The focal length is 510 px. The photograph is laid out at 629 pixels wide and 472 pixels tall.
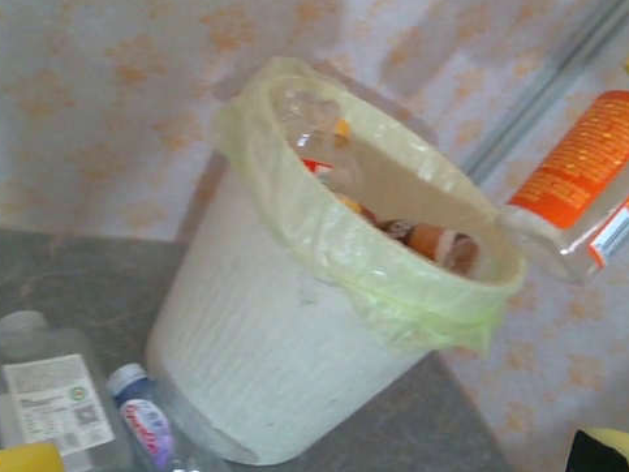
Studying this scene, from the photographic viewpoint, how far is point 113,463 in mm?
371

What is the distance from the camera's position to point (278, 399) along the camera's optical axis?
16.44 inches

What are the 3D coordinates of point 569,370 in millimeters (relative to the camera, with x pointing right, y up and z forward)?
(361, -191, 713)

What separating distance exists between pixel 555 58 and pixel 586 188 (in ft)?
1.965

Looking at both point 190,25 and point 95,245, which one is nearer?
point 190,25

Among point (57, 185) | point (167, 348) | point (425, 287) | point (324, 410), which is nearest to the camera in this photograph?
point (425, 287)

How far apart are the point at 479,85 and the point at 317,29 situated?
28.8 cm

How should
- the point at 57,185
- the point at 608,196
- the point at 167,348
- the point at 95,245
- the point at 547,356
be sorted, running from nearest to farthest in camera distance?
the point at 608,196 → the point at 167,348 → the point at 57,185 → the point at 95,245 → the point at 547,356

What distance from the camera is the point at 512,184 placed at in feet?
2.662

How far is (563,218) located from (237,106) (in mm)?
232

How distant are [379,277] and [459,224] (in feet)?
0.735

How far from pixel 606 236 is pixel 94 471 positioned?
0.363 metres

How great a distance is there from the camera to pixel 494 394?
2.606 feet

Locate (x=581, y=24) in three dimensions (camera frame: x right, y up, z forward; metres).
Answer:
(0.373, 0.295, 0.734)

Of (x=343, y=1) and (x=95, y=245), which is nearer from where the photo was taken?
(x=343, y=1)

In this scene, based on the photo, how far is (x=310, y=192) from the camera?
12.76 inches

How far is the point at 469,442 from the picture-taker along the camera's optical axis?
706 mm

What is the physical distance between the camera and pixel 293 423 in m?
0.442

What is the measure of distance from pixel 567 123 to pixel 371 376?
55.1 centimetres

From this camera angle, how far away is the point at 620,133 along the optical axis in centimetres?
25.2

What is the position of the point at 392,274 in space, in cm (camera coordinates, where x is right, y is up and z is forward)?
(5.0, -2.5, 32.6)

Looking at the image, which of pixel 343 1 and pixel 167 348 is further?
pixel 343 1

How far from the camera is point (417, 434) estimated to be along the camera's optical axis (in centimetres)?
65.9
